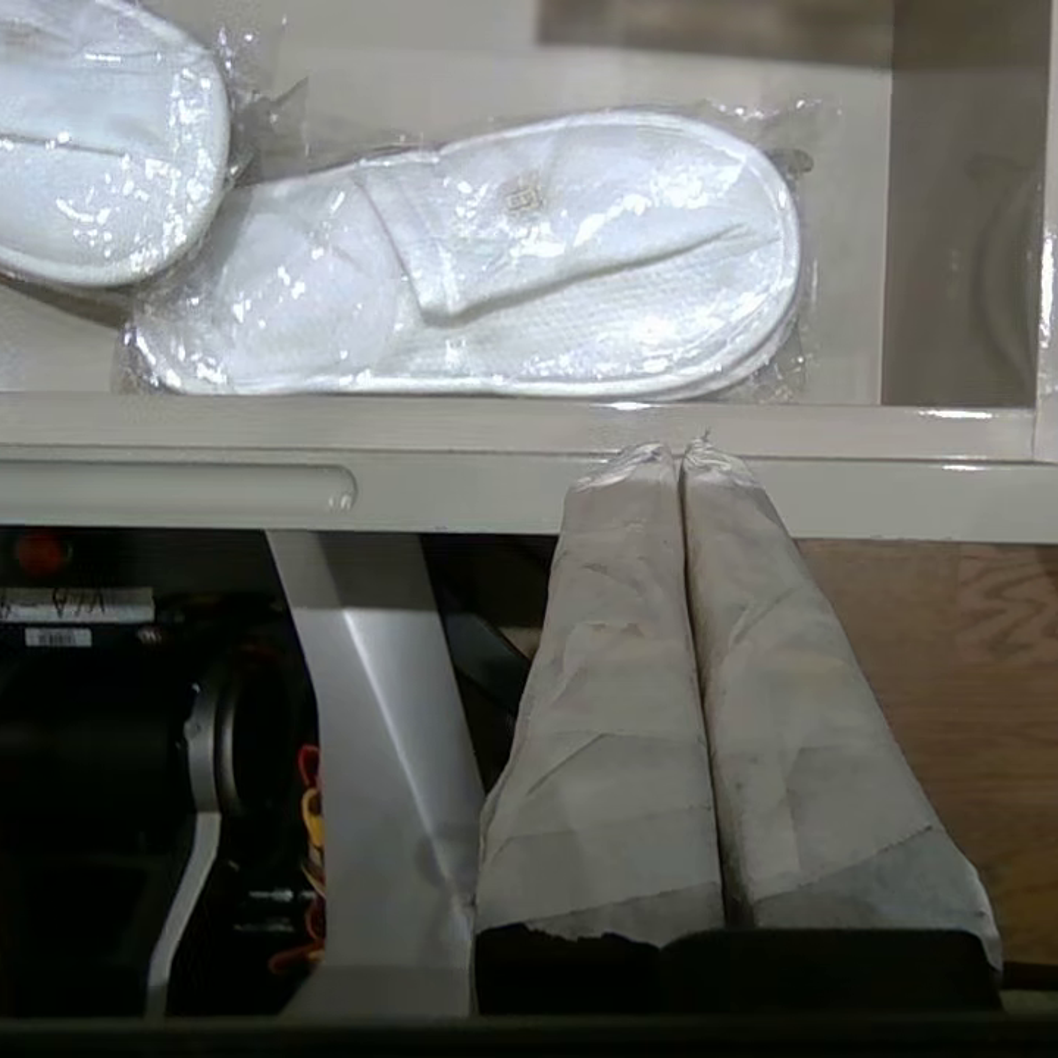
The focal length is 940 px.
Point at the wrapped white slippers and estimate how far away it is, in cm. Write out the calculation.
Location: (472, 266)
Endpoints: (193, 254), (800, 254)
Size in the image = 800 − 193 = 607 px
True size ≈ 23.7 cm
Depth = focal length × true size / size in the image = 940 × 23.7 / 607 = 36.7 cm
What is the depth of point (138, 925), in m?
0.59
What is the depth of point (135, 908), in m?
0.59
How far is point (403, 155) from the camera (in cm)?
36.9
